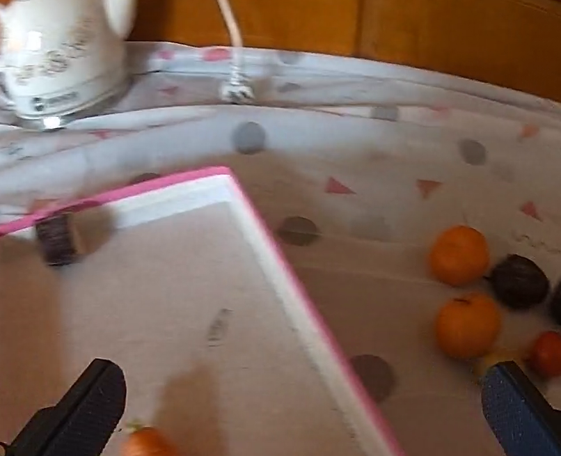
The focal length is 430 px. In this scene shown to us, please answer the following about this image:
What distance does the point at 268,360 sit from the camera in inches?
8.81

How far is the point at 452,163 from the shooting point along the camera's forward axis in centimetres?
38.5

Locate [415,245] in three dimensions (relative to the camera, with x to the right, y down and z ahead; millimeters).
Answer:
(99, 13, 303)

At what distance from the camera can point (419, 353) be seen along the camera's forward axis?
0.233 meters

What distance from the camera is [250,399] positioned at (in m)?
0.206

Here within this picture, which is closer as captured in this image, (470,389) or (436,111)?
(470,389)

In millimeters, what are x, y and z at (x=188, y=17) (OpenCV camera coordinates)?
(-121, -270, 493)

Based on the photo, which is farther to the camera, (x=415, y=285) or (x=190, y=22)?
(x=190, y=22)

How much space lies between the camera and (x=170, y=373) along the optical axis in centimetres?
21.5

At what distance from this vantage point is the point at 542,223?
1.093ft

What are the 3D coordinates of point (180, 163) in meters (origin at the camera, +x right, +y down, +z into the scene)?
(-0.087, -0.055, 0.361)

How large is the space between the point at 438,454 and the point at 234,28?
1.298 feet

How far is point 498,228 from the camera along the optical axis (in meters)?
0.324

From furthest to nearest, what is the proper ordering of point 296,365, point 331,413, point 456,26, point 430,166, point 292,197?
1. point 456,26
2. point 430,166
3. point 292,197
4. point 296,365
5. point 331,413

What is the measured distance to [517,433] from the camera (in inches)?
3.17

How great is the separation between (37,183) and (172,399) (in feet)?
0.813

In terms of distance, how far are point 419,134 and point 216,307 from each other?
266 mm

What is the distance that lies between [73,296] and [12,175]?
17.7cm

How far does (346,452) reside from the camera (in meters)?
0.185

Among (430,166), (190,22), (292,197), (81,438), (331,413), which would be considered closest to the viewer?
(81,438)

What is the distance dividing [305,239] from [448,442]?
0.540ft

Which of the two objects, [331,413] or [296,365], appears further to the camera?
[296,365]

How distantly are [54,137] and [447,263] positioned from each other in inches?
14.97
